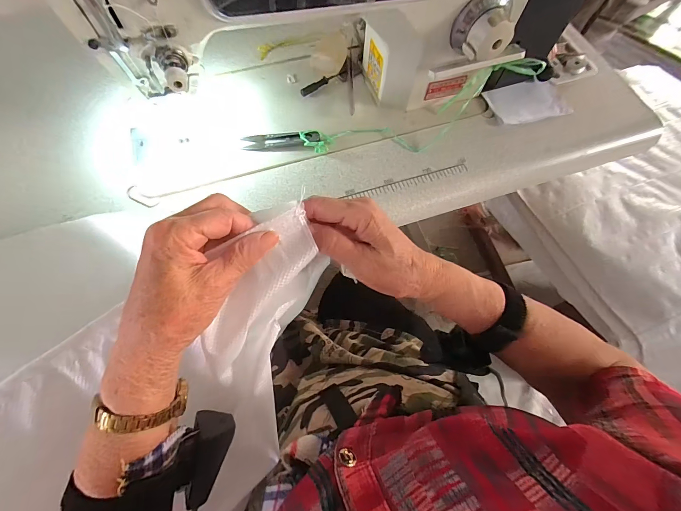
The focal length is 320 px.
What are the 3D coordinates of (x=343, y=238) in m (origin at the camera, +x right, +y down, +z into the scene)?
(0.003, -0.013, 0.240)

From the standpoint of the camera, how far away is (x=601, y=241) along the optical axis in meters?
0.504

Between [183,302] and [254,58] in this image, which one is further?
[254,58]

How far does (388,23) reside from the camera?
0.322 m

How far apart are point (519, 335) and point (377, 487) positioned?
16.8 centimetres

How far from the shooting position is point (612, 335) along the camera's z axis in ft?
1.531

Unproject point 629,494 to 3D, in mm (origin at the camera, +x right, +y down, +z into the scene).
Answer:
(159, 132, 174)

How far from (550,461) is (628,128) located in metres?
0.426

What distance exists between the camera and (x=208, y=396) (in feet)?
0.986

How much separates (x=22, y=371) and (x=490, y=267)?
1.028m

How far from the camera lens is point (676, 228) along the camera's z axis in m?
0.488

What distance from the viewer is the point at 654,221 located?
0.494 metres

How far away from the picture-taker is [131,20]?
0.250 meters

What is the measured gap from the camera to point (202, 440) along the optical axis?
248mm

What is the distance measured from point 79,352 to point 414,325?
410 mm

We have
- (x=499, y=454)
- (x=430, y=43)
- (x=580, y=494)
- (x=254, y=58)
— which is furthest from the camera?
(x=254, y=58)

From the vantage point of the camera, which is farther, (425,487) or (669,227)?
(669,227)

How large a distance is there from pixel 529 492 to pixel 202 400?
0.875 ft

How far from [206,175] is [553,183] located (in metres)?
0.563

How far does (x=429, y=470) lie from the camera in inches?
8.55

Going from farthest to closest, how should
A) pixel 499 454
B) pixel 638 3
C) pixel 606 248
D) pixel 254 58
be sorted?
1. pixel 638 3
2. pixel 606 248
3. pixel 254 58
4. pixel 499 454

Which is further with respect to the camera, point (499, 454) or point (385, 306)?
point (385, 306)

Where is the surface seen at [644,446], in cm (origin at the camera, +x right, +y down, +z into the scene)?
(18.5, 11.7, 19.2)
